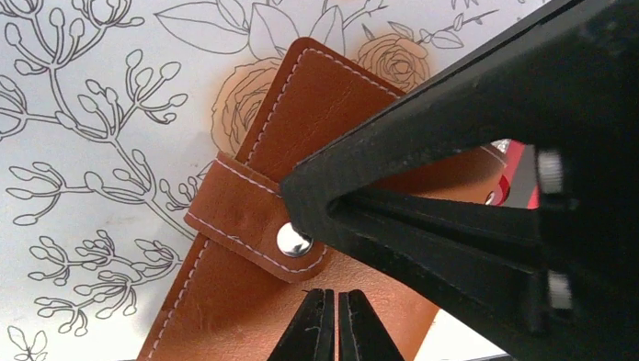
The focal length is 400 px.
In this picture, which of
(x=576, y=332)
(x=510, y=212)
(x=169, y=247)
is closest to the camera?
(x=576, y=332)

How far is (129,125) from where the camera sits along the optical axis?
4.42 inches

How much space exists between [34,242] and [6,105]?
1.47 inches

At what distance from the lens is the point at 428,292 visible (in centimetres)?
8.5

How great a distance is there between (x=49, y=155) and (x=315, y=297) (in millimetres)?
82

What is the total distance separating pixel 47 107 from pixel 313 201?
0.08m

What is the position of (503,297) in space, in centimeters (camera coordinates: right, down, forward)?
(3.6, 2.3, 7.7)

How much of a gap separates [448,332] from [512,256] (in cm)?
7.0

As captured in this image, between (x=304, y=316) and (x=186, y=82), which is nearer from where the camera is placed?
(x=304, y=316)

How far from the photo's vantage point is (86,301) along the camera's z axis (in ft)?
0.38

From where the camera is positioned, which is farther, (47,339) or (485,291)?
(47,339)

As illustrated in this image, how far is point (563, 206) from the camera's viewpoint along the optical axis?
0.06m

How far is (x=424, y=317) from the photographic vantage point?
13.1cm

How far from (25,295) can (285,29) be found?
10.5 centimetres

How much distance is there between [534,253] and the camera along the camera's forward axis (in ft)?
0.28

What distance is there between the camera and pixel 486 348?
151 mm

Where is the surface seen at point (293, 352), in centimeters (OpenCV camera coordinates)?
(-0.4, 2.8, 6.5)

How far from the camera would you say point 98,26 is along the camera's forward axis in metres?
0.11

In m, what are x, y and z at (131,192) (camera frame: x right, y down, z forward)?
(-0.054, 0.003, 0.115)

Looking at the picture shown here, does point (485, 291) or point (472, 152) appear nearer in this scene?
point (485, 291)

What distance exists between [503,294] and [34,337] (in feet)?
0.40

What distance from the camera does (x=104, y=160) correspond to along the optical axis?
0.367ft

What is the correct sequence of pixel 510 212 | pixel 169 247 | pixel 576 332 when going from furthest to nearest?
pixel 169 247 → pixel 510 212 → pixel 576 332
